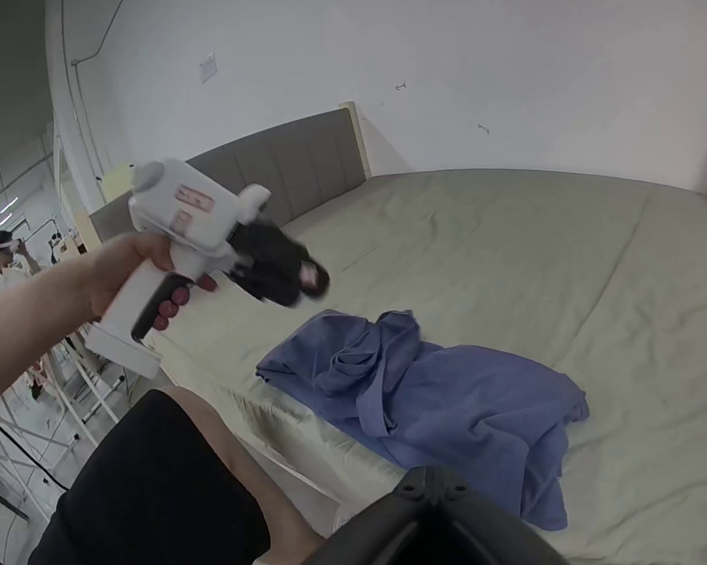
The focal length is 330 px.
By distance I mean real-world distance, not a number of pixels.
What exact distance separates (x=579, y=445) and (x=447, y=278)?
0.361 metres

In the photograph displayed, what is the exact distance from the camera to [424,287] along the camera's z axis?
1.771ft

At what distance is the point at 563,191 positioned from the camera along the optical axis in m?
0.799

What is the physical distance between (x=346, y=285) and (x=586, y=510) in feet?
1.731

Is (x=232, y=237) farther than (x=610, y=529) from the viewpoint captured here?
Yes

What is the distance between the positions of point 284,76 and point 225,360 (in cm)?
161.9

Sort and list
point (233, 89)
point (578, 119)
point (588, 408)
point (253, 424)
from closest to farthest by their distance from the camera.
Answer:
1. point (588, 408)
2. point (253, 424)
3. point (578, 119)
4. point (233, 89)

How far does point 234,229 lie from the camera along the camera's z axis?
1.055ft

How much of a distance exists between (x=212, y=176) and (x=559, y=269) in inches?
39.67

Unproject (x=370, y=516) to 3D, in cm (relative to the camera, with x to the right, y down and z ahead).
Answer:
(0.2, 6.0, 7.0)

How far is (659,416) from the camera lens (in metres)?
0.205

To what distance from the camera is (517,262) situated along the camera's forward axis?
1.723 feet

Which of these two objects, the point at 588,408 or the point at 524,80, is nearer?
the point at 588,408

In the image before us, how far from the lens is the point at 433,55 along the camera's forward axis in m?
1.090

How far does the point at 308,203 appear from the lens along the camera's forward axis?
4.225ft

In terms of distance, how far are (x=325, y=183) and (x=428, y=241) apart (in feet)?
2.563

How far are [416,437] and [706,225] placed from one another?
0.895 meters

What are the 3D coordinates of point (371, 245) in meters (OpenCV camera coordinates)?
(0.040, -0.086, 0.760)

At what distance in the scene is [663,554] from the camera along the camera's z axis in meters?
0.103

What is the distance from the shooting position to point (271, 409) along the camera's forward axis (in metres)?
0.407

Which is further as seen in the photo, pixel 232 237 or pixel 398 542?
pixel 232 237

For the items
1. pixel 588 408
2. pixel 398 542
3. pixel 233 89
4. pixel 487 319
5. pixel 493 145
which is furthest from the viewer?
pixel 233 89

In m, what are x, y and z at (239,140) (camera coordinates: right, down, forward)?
(-0.407, -0.487, 1.040)
